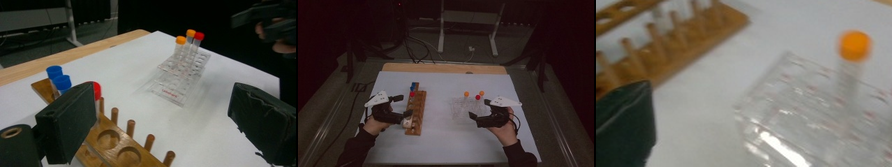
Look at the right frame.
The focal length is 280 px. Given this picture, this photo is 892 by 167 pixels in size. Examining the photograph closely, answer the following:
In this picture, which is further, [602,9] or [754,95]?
[602,9]

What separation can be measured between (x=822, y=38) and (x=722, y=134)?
0.616 ft

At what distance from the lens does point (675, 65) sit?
35.1 centimetres

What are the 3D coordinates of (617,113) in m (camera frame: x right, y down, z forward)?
(-0.030, 0.007, 0.070)

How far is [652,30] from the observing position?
1.023 feet

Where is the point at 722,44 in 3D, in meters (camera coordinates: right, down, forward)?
(-0.029, -0.054, 0.389)

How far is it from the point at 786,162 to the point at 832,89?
7.6cm

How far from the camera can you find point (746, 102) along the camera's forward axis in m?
0.224

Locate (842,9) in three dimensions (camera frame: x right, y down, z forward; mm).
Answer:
(146, -110, 409)

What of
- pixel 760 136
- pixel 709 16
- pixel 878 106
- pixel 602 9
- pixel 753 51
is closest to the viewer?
pixel 878 106

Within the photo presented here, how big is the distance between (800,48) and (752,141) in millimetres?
153

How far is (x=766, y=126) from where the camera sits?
21.0 centimetres

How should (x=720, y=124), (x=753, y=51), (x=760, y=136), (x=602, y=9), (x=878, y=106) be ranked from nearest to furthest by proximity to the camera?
(x=878, y=106) < (x=760, y=136) < (x=720, y=124) < (x=602, y=9) < (x=753, y=51)

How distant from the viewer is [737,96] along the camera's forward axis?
32.3 cm

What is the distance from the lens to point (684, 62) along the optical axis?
1.177 ft

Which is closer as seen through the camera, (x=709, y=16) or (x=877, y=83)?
(x=877, y=83)

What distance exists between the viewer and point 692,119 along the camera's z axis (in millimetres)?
309

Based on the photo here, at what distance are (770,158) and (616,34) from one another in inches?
12.35

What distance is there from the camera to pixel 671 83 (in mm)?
351

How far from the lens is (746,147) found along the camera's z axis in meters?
0.277

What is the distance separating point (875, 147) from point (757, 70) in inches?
7.29

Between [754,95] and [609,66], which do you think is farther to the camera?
[609,66]

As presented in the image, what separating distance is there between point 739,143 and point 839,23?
224 millimetres
